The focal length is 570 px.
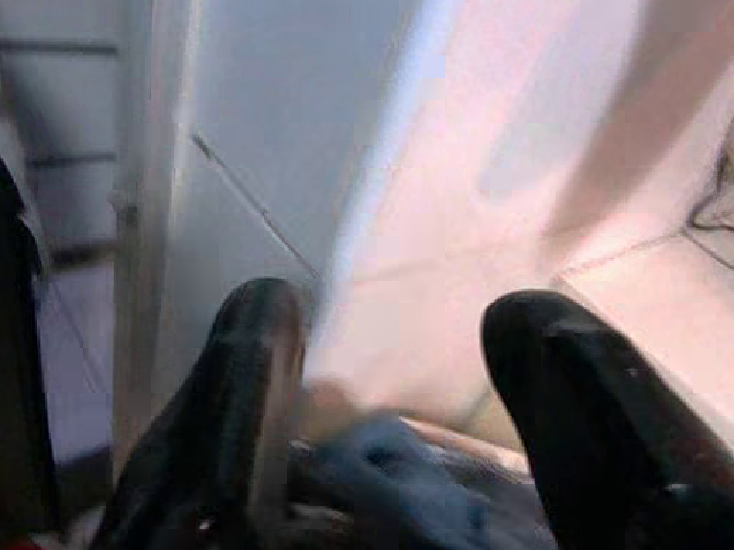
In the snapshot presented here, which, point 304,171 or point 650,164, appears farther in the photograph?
point 650,164

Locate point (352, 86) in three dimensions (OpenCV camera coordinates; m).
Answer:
(-0.006, -0.071, 0.215)

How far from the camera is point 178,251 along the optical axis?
36.4 centimetres

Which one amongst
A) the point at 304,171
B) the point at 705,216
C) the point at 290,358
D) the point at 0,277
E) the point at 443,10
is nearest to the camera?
the point at 290,358

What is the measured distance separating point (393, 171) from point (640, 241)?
31.8 cm

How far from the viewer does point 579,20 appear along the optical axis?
0.749 feet

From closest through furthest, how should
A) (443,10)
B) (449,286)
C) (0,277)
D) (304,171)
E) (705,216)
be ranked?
1. (443,10)
2. (304,171)
3. (449,286)
4. (0,277)
5. (705,216)

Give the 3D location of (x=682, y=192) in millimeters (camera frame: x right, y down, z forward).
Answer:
(244, -64, 447)

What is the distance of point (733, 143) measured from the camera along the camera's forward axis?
43.5 cm

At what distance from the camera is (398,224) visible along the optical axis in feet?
0.817

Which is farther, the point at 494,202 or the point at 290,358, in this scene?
the point at 494,202

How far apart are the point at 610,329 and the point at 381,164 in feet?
0.493

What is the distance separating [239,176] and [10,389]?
1.026ft

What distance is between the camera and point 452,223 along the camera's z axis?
0.275 metres

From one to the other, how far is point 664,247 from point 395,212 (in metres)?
0.340

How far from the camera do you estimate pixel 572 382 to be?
7.2 centimetres

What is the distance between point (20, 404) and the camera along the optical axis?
0.472m

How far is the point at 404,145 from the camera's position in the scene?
21.6 centimetres

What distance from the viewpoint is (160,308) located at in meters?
0.411

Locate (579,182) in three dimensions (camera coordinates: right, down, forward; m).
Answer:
(0.122, -0.053, 0.331)

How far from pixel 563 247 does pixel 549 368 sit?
1.059 feet

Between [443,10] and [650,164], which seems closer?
[443,10]

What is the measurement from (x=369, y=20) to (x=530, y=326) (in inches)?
6.02
